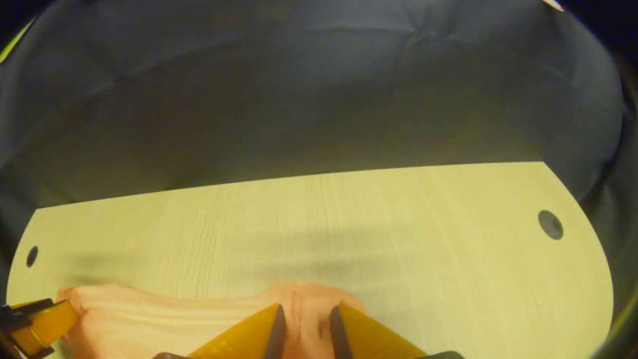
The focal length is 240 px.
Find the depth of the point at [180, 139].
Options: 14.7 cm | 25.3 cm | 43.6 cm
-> 25.3 cm
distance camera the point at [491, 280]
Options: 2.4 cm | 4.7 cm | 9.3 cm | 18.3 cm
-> 18.3 cm
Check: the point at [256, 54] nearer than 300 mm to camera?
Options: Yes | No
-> Yes
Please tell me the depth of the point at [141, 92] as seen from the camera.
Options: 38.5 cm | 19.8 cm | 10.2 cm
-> 19.8 cm
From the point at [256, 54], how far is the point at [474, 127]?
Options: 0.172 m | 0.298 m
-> 0.298 m
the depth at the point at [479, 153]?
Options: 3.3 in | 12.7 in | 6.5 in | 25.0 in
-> 12.7 in
